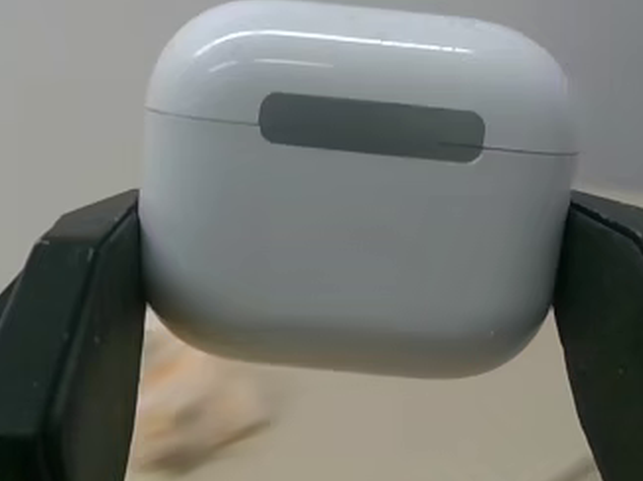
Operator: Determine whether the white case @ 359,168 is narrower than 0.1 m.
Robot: yes
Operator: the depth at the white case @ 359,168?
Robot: about 3.3 in
